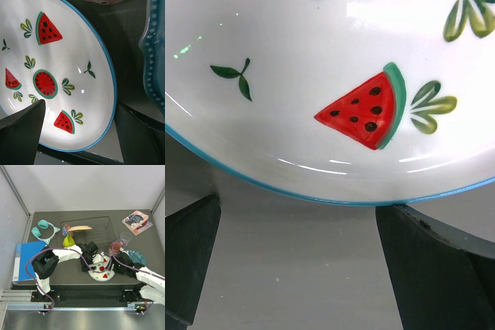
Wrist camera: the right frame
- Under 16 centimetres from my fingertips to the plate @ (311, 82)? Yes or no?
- Yes.
